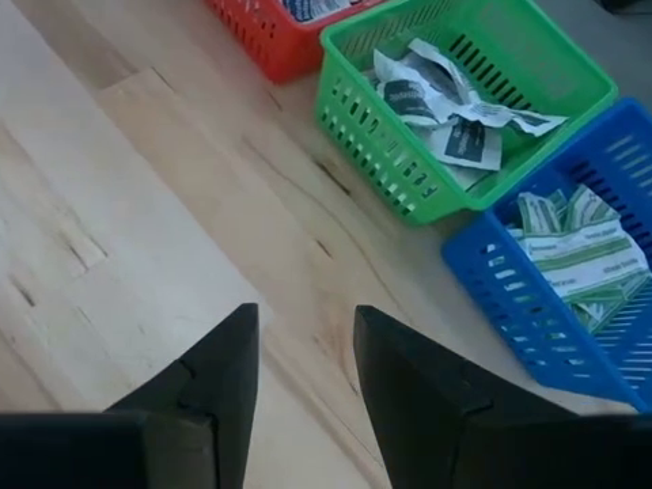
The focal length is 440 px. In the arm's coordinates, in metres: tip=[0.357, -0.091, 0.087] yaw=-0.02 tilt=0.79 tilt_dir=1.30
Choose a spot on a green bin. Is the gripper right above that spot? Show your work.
Green bin: pixel (443, 101)
Where the gripper would land: (235, 371)
Error right in the image ≈ 0.110 m
Error up in the image ≈ 0.148 m
Image right, in the arm's axes = (cos(yaw), sin(yaw)) = (cos(-0.02), sin(-0.02)) = (1.000, -0.020)
Image up, in the arm's axes = (-sin(yaw), cos(yaw)) = (0.020, 1.000)
Move = error right × image right + error up × image up = 0.110 × (1.000, -0.020) + 0.148 × (0.020, 1.000) = (0.113, 0.146) m
New position = tip + move = (0.357, -0.091) + (0.113, 0.146) = (0.470, 0.055) m
Length of the move = √(0.113² + 0.146²) = 0.185 m
Lined up (within 0.02 m)? 0.185 ≥ 0.02, so no
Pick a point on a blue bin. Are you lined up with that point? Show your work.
Blue bin: pixel (571, 251)
Where the gripper would land: (235, 371)
Error right in the image ≈ 0.187 m
Error up in the image ≈ 0.068 m
Image right, in the arm's axes = (cos(yaw), sin(yaw)) = (cos(-0.02), sin(-0.02)) = (1.000, -0.020)
Image up, in the arm's axes = (-sin(yaw), cos(yaw)) = (0.020, 1.000)
Move = error right × image right + error up × image up = 0.187 × (1.000, -0.020) + 0.068 × (0.020, 1.000) = (0.188, 0.064) m
New position = tip + move = (0.357, -0.091) + (0.188, 0.064) = (0.545, -0.027) m
Length of the move = √(0.188² + 0.064²) = 0.199 m
Lined up (within 0.02 m)? 0.199 ≥ 0.02, so no
